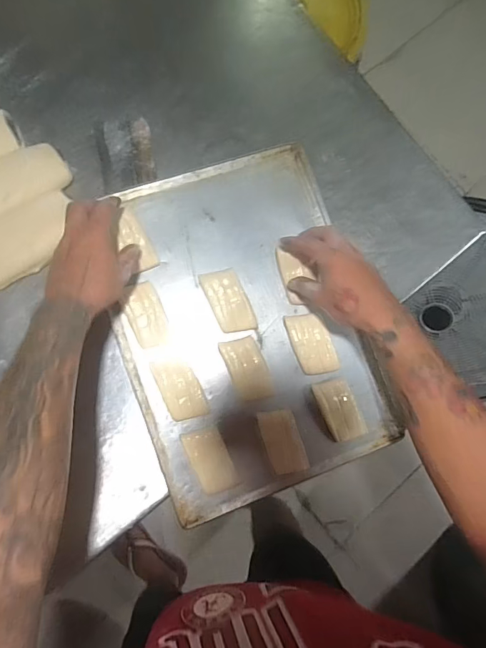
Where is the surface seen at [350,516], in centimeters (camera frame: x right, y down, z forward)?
(34.9, 62.2, 131.8)

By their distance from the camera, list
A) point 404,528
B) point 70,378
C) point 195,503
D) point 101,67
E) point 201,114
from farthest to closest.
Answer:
point 404,528 → point 101,67 → point 201,114 → point 195,503 → point 70,378

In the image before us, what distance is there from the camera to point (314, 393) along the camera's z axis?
1.852 ft

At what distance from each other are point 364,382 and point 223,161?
0.378m

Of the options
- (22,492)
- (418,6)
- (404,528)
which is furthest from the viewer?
(418,6)

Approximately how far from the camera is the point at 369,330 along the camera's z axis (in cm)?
43.8

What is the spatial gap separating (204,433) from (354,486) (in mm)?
978

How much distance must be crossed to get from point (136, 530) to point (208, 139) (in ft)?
3.741

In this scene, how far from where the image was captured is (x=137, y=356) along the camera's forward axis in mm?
546

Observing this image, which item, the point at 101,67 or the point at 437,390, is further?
the point at 101,67

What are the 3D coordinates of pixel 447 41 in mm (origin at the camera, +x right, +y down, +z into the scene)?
(866, -1200, 1727)

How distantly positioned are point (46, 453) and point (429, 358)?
1.178 feet

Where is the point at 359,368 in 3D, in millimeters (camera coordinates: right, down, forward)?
(166, 63, 577)

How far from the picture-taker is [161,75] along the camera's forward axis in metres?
0.619

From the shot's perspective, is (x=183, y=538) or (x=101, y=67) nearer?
(x=101, y=67)

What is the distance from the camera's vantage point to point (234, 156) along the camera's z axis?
59.6 cm

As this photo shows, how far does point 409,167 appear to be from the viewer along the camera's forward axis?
24.68 inches

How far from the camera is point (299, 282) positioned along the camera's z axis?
1.711 ft

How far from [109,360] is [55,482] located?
256 millimetres

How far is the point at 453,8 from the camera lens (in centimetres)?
165.9

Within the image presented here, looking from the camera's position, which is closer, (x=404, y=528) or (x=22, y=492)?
(x=22, y=492)

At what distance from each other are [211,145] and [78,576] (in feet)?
3.851

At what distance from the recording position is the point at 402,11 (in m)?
1.734
